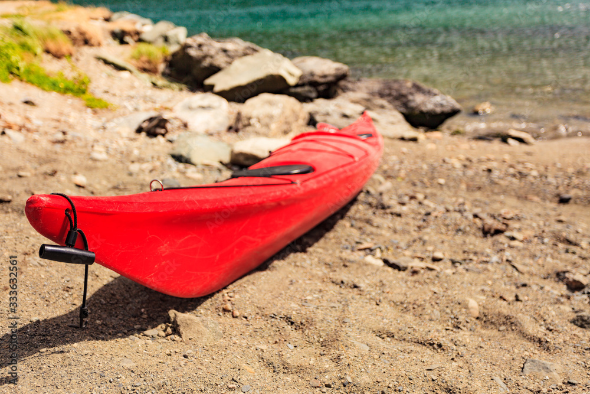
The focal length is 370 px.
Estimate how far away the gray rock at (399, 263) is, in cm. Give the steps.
Edges: (383, 260), (413, 260)
True span: about 26.9 cm
Span in pixels = 413 - 383 = 30 px
Distance = focal length * true span / span in pixels = 370 * 26.9 / 30 = 331.8 cm
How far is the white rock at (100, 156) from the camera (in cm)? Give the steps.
Edges: (90, 155), (107, 157)
True span: about 22.0 cm
Span in pixels = sqrt((107 - 90)^2 + (157 - 155)^2) = 17 px
Distance = focal length * true span / span in pixels = 370 * 22.0 / 17 = 478.8 cm
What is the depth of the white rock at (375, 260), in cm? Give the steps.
Edges: (364, 257), (384, 264)
True span: about 19.2 cm
Span in pixels = sqrt((384 - 364)^2 + (264 - 257)^2) = 21 px
Distance = focal length * true span / span in pixels = 370 * 19.2 / 21 = 338.3 cm
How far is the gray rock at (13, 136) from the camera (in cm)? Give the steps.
Edges: (5, 128), (22, 142)
True span: about 26.6 cm
Span in pixels = sqrt((22 - 5)^2 + (142 - 128)^2) = 22 px
Distance = focal length * true span / span in pixels = 370 * 26.6 / 22 = 447.4 cm
